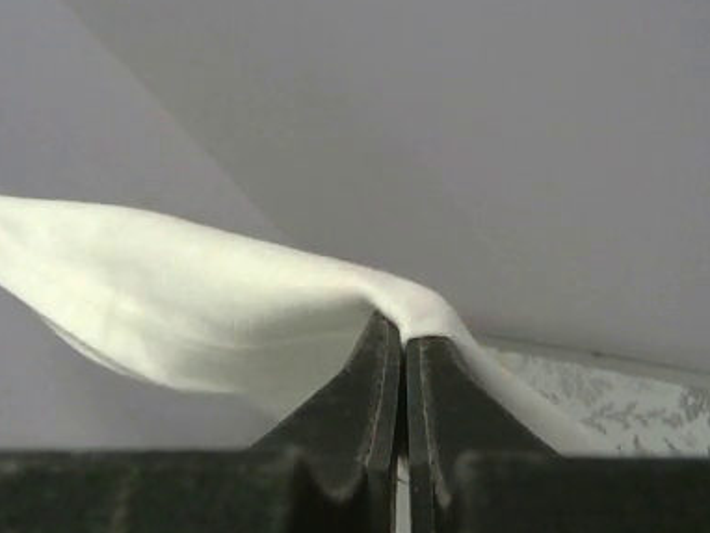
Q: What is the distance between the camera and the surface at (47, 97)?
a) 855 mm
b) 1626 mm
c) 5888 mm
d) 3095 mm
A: a
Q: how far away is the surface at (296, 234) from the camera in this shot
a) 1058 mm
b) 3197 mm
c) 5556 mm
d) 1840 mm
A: a
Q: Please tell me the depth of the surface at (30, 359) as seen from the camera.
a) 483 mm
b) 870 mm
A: b
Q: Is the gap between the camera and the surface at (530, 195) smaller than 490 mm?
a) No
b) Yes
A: a
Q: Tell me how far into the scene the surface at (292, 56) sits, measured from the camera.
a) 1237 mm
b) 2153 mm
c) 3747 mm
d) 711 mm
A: d
